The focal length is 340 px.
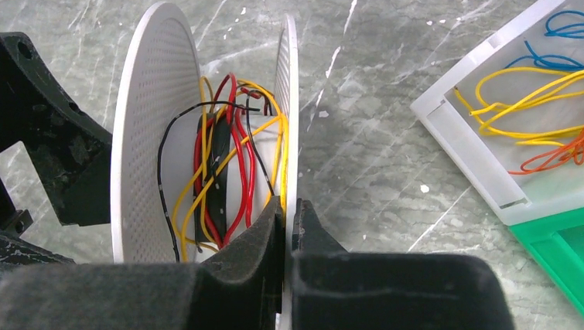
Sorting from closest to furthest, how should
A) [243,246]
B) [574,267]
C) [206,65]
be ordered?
[243,246]
[574,267]
[206,65]

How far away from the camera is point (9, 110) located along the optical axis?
0.534ft

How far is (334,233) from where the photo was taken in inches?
12.20

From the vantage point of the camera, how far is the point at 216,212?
0.638 feet

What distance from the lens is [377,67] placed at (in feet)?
0.983

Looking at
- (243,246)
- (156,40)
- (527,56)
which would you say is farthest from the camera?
(527,56)

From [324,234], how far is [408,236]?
0.222m

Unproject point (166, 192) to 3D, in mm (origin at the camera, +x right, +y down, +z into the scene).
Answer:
(-62, 14, 170)

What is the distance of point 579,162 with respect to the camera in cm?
22.9

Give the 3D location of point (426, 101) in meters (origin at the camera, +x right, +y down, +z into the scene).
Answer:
(0.102, -0.048, 0.251)

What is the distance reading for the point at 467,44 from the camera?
0.282 metres

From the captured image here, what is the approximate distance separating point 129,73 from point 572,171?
0.929 feet

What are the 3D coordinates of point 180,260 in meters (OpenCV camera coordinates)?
(-0.059, 0.051, 0.181)

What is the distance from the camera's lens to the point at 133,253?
0.446 feet

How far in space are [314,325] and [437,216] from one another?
29.0 centimetres

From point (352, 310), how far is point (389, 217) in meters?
0.283

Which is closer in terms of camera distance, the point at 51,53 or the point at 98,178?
the point at 98,178

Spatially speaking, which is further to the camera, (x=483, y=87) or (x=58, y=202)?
(x=483, y=87)

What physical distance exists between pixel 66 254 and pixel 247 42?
1.007 ft

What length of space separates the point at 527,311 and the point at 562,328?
0.029 m

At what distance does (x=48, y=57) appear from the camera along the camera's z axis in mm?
383

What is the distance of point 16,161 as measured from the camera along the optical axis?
39.5 cm

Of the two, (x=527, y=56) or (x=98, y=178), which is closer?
(x=98, y=178)
